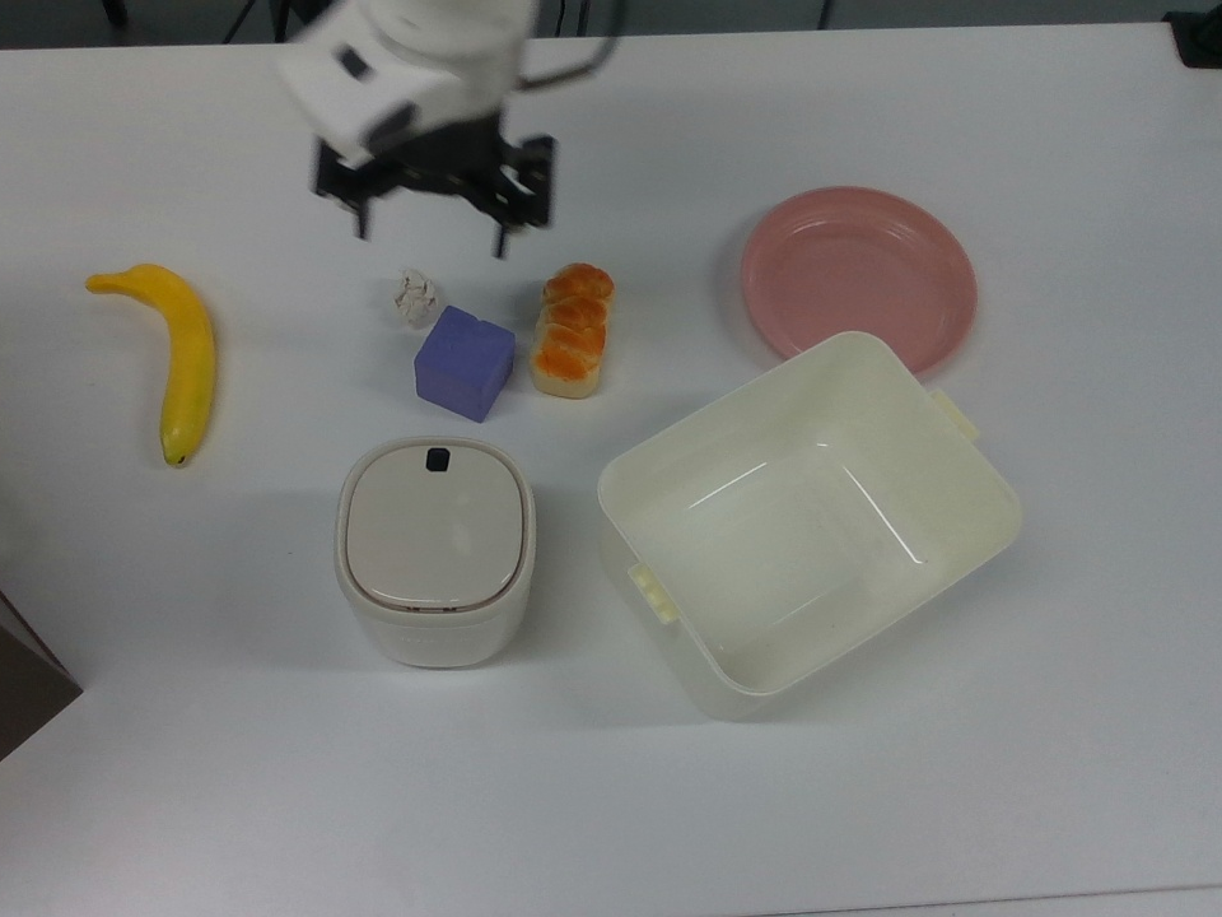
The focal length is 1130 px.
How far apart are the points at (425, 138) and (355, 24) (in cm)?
7.5
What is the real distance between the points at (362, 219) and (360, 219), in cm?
0.1
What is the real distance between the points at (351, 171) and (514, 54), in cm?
17.5
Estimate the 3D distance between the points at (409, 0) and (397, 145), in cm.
11.2
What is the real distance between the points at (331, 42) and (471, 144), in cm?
9.9
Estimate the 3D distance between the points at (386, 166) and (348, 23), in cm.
12.7
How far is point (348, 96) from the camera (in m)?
0.555
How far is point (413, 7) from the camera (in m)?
0.530
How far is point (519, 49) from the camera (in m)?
0.586
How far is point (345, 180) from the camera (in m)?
0.713
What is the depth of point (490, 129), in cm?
63.2
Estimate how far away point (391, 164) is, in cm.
68.1
